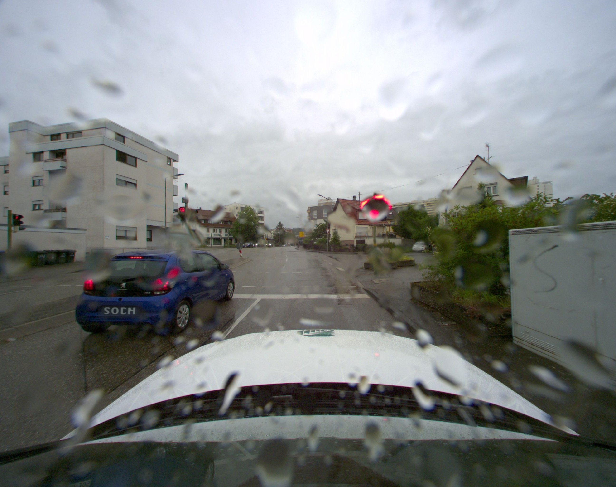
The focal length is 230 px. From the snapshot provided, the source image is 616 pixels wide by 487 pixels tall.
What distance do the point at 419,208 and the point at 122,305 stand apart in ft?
155

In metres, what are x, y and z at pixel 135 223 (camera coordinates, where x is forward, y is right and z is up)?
(28.03, -21.49, 2.19)

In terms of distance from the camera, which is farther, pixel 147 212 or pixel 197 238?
pixel 197 238

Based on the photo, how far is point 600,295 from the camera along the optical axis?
213 cm

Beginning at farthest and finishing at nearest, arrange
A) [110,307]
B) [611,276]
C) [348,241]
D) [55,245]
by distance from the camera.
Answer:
[348,241]
[55,245]
[110,307]
[611,276]

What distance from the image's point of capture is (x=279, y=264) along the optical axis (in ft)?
52.1

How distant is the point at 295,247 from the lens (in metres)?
67.1

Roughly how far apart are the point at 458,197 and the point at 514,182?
510cm

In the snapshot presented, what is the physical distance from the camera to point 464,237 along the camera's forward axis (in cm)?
404

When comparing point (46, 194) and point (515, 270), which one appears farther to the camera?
point (46, 194)

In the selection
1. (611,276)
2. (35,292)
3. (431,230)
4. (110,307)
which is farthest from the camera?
(35,292)

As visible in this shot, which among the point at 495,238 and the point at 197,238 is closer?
the point at 495,238

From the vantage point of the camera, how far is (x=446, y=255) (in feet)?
14.4

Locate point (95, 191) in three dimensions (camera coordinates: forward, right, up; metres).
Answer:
(24.68, -23.20, 5.35)

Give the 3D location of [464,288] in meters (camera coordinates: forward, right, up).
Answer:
(4.10, 2.71, -0.81)

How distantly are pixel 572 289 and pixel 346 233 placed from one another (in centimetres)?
3701

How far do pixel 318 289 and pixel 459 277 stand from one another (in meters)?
4.22

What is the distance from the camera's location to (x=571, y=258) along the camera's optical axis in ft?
7.80

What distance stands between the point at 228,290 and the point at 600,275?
21.1ft

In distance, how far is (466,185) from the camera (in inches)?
1052

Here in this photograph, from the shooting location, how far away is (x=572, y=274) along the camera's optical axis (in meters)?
2.36

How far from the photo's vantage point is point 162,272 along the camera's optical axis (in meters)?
3.86

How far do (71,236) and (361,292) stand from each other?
20879 mm
